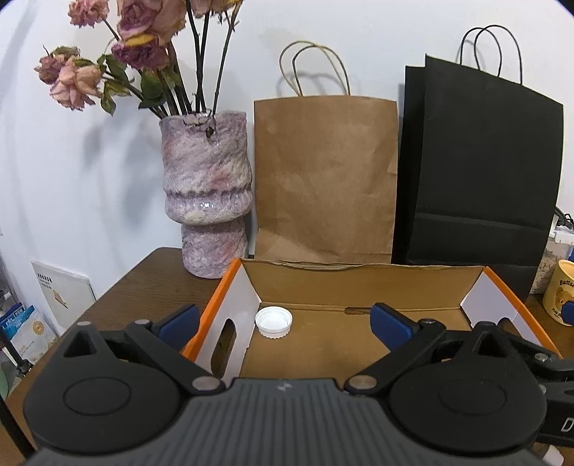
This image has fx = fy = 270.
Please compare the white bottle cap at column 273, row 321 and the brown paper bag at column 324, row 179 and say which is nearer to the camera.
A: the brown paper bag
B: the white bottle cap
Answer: B: the white bottle cap
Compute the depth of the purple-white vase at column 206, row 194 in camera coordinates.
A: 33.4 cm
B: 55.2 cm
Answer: A: 33.4 cm
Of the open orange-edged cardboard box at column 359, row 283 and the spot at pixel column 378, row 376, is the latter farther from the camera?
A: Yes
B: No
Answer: B: No
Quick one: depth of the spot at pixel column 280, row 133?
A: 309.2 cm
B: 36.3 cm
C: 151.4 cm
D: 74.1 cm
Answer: B: 36.3 cm
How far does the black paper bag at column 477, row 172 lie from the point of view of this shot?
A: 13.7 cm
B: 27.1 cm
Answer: B: 27.1 cm
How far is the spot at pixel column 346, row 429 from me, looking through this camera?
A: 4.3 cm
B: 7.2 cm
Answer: A: 4.3 cm
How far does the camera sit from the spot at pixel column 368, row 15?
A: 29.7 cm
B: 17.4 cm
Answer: A: 29.7 cm
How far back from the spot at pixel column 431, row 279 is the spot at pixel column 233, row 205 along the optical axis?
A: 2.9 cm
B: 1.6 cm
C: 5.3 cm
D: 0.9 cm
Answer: C: 5.3 cm
